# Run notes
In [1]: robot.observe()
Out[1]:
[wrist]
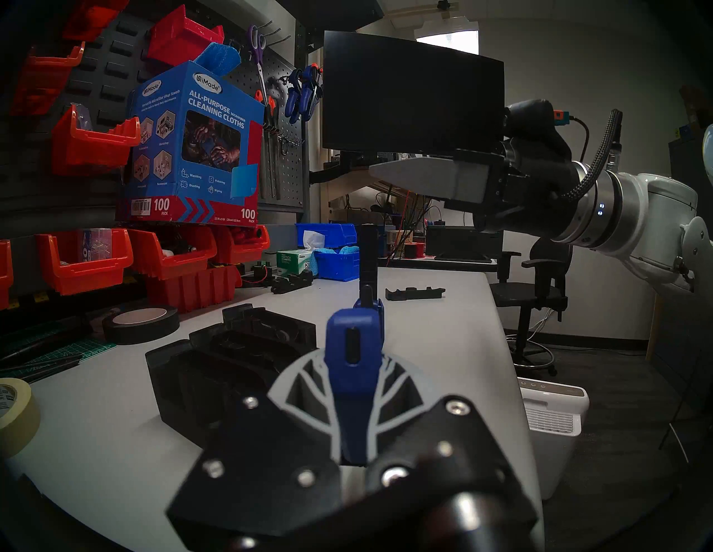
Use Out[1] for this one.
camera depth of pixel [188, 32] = 14.6 inches
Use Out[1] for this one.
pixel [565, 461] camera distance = 28.9 inches
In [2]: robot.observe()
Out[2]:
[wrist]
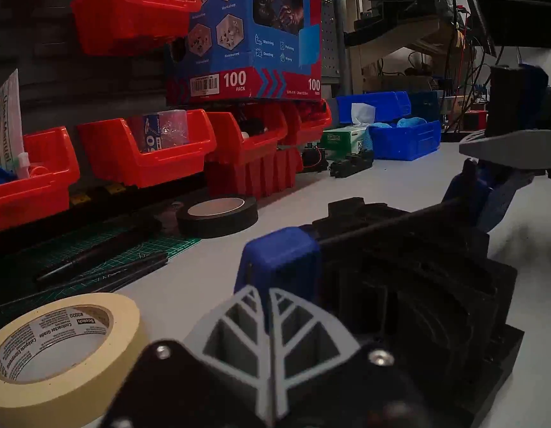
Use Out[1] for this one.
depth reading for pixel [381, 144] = 30.9 inches
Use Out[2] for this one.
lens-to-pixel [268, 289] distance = 4.5 inches
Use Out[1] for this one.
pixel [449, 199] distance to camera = 7.0 inches
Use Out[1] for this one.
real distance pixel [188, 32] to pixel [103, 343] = 21.0 inches
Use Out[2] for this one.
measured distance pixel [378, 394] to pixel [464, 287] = 3.1 inches
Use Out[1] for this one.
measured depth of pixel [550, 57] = 75.3 inches
